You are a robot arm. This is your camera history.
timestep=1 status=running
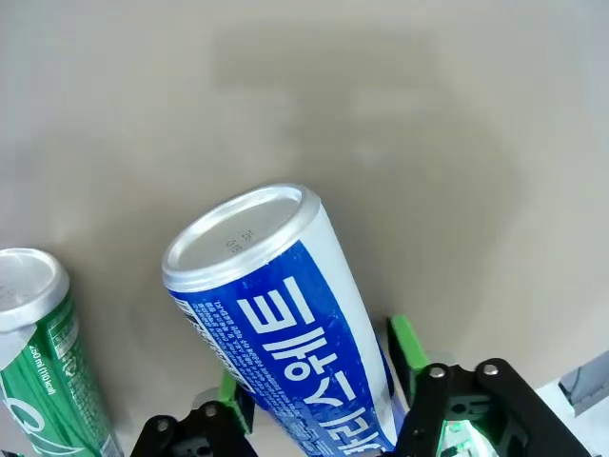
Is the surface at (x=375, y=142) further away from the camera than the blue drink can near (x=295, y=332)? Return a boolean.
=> true
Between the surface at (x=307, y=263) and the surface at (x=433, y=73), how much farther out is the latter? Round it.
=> 1 inch
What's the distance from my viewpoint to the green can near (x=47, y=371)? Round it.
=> 4 inches
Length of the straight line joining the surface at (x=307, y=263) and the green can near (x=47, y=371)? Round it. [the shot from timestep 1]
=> 4 inches
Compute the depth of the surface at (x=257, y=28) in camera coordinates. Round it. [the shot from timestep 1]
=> 4 inches
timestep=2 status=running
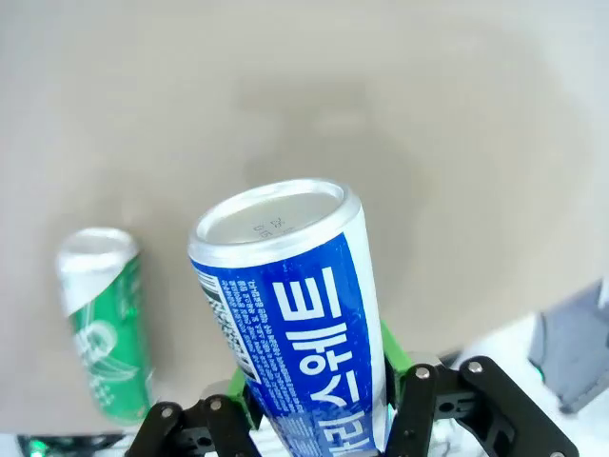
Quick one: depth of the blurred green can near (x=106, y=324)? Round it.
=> 7 inches
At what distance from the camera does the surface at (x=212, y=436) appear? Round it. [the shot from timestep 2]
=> 3 inches
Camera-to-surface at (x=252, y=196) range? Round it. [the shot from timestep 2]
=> 4 inches
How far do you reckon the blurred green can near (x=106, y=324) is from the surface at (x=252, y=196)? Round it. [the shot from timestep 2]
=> 6 inches
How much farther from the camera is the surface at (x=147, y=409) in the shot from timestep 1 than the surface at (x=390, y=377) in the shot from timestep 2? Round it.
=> 2 inches
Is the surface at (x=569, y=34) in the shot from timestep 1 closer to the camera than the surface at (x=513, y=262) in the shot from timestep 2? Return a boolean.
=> true
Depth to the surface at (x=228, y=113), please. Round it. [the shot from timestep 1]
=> 4 inches
